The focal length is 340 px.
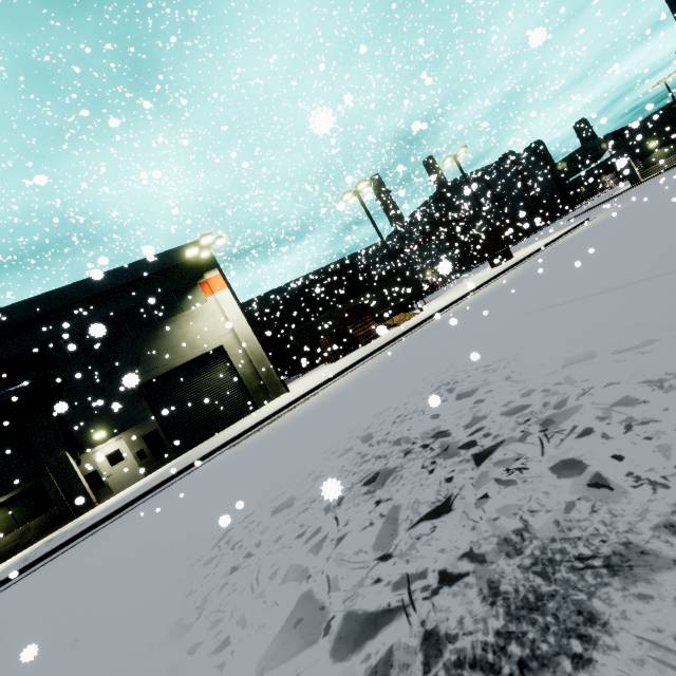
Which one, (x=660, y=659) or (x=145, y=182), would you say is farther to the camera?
(x=145, y=182)

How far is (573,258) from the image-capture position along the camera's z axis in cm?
1323

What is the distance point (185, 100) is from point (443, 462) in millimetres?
10338

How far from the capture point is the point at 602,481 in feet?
8.30

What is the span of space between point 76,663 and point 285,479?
340cm

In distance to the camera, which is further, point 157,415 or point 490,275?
point 490,275

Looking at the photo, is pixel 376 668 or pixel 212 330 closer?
pixel 376 668

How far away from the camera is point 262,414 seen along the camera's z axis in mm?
16078

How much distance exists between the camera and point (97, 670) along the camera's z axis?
3.68m

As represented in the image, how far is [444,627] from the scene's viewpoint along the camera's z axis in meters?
2.11

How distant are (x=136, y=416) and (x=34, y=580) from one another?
371 inches

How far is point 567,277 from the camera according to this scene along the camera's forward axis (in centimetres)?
1030

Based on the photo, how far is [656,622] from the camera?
63.0 inches

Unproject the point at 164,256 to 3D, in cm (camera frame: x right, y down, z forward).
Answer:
(-1033, -487, 2009)

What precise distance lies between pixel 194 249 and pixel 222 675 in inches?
768

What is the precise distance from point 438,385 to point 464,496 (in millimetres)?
3819

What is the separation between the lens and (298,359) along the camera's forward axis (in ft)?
95.4

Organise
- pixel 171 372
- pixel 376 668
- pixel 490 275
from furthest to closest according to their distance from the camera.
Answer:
pixel 490 275
pixel 171 372
pixel 376 668

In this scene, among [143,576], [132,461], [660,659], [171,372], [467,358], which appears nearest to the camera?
[660,659]

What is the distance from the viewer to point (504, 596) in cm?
209

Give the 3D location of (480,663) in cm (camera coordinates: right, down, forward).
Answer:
(77, 176, 183)

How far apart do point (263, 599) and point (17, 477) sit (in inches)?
778

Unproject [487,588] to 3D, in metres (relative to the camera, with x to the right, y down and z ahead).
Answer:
(0.98, 1.64, 2.21)
